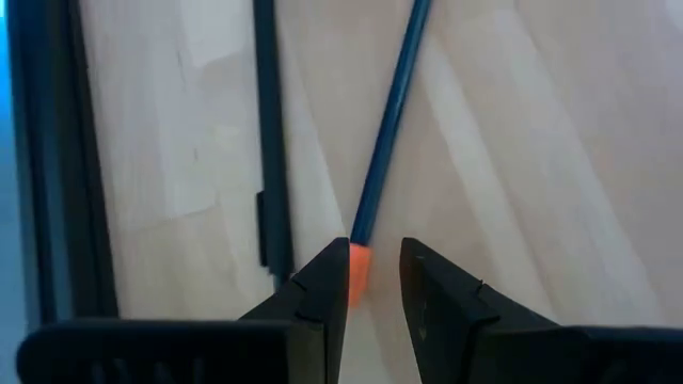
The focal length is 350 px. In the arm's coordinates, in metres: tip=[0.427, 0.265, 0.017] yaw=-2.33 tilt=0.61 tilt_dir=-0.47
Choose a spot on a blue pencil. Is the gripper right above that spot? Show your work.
Blue pencil: at (388, 117)
Going straight down, the gripper lands at: (382, 258)
Gap right in the image ≈ 0.005 m
Gap up in the image ≈ 0.056 m
Image right, in the arm's axes = (cos(yaw), sin(yaw)) = (cos(-2.33), sin(-2.33)) = (-0.688, -0.725)
Image up, in the arm's axes = (-sin(yaw), cos(yaw)) = (0.725, -0.688)
Move = gap right × image right + gap up × image up = 0.005 × (-0.688, -0.725) + 0.056 × (0.725, -0.688) = (0.037, -0.042) m
Target = tip + move = (0.427, 0.265) + (0.037, -0.042) = (0.464, 0.223) m
Length of the move = √(0.037² + (-0.042)²) = 0.056 m
Lined up (within 0.02 m)? 0.056 ≥ 0.02, so no
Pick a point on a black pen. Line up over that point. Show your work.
Black pen: at (272, 160)
Going straight down, the gripper lands at: (382, 258)
Gap right in the image ≈ -0.042 m
Gap up in the image ≈ 0.040 m
Image right, in the arm's axes = (cos(yaw), sin(yaw)) = (cos(-2.33), sin(-2.33)) = (-0.688, -0.725)
Image up, in the arm's axes = (-sin(yaw), cos(yaw)) = (0.725, -0.688)
Move = gap right × image right + gap up × image up = -0.042 × (-0.688, -0.725) + 0.040 × (0.725, -0.688) = (0.058, 0.003) m
Target = tip + move = (0.427, 0.265) + (0.058, 0.003) = (0.485, 0.268) m
Length of the move = √(0.058² + 0.003²) = 0.058 m
Lined up already (within 0.02 m)? 0.058 ≥ 0.02, so no
